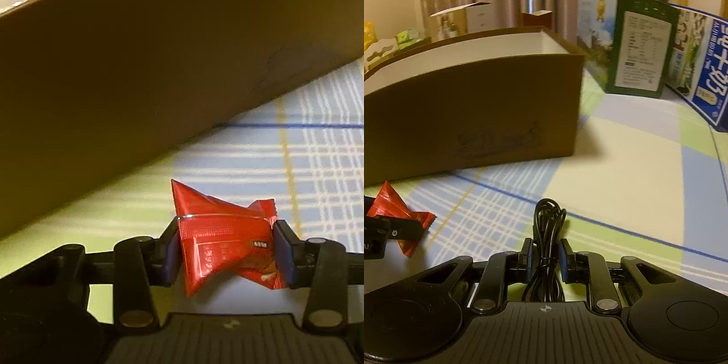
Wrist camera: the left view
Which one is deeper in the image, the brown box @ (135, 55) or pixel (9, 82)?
The brown box @ (135, 55).

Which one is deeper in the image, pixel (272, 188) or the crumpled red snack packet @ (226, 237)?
Pixel (272, 188).

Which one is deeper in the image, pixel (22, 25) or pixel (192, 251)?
Pixel (192, 251).

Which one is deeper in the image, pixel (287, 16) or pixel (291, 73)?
Pixel (291, 73).

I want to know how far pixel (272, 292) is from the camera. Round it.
6 in.

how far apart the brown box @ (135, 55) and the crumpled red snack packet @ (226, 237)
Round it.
3 in.

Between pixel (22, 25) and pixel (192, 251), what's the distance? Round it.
4 in.

